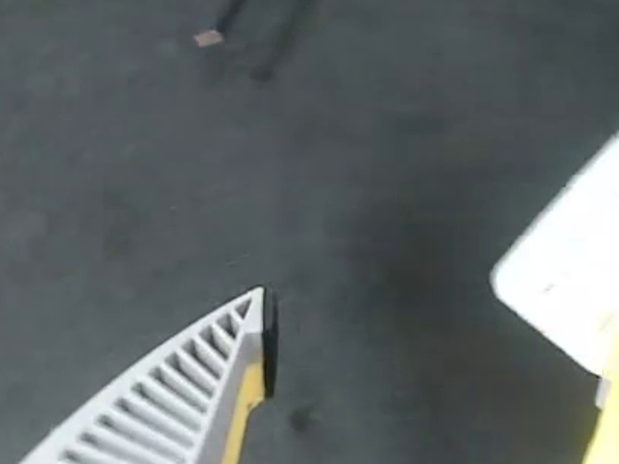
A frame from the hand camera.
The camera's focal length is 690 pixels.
Checking pixel <190, 435> against pixel <131, 273>, the farther from the camera turns out to be pixel <131, 273>.
The picture puts pixel <34, 44> at a depth of 7.1 inches.
The picture puts pixel <286, 419> at a depth of 6.4 inches.
The scene depth at pixel <8, 98> is 7.0 inches.
The picture puts pixel <329, 327> at a depth of 6.4 inches.
